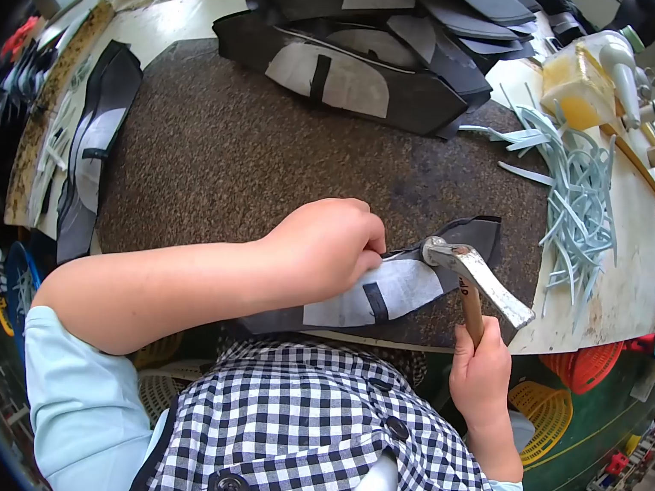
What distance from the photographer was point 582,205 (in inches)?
10.11

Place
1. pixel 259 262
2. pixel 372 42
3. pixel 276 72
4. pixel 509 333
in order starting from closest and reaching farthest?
pixel 259 262
pixel 372 42
pixel 276 72
pixel 509 333

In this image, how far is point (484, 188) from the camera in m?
0.277

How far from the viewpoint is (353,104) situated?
0.255 metres

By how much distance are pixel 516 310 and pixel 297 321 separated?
8.28 inches

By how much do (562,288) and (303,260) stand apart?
0.430 meters

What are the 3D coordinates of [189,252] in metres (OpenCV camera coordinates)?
(-0.090, 0.005, 0.155)

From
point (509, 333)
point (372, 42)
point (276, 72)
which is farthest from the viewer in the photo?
point (509, 333)

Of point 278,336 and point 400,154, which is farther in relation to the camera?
point 278,336

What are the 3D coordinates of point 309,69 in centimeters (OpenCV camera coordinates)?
(-2.3, -18.1, 22.7)

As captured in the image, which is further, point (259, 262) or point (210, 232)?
point (210, 232)

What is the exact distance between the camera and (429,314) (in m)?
0.279

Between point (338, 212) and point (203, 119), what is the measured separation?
22.7cm

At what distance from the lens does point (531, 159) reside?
27.7 cm

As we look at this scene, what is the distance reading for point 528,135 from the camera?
0.875ft

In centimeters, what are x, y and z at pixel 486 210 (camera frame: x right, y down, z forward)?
(19.4, -4.4, 27.8)

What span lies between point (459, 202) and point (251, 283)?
0.800ft

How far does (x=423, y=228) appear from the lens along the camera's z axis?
0.277 metres

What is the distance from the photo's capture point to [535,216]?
0.919 feet

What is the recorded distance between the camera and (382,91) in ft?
0.812

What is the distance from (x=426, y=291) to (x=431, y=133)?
184mm

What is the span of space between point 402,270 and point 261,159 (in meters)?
0.192

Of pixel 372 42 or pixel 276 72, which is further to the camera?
pixel 276 72
